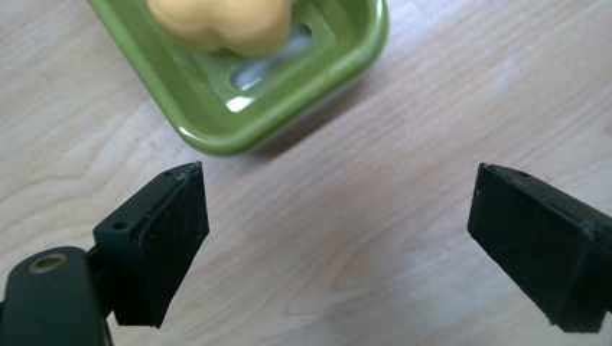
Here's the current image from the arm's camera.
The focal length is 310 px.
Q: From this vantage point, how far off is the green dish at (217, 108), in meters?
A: 0.145 m.
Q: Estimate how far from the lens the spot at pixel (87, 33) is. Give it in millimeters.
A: The depth is 154 mm.
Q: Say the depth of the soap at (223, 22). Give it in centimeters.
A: Somewhere near 11.3 cm.
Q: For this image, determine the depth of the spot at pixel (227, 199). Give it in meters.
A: About 0.158 m from the camera.
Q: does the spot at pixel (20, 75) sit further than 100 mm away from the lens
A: yep
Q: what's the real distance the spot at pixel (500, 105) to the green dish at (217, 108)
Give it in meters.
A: My estimate is 0.132 m.
